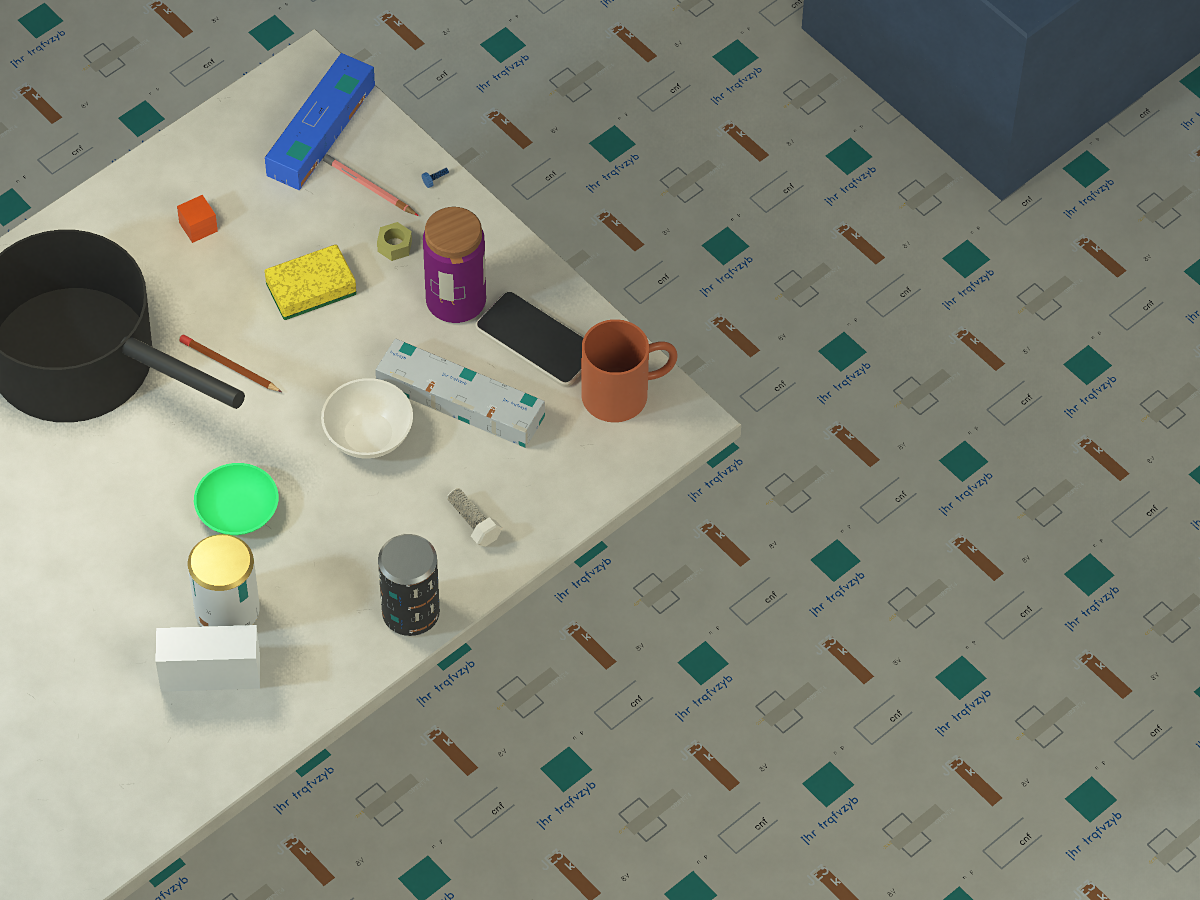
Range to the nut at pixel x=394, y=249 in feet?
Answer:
15.7 ft.
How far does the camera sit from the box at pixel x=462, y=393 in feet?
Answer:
That's 15.2 ft.
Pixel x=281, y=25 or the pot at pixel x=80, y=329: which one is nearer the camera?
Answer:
The pot at pixel x=80, y=329, I think.
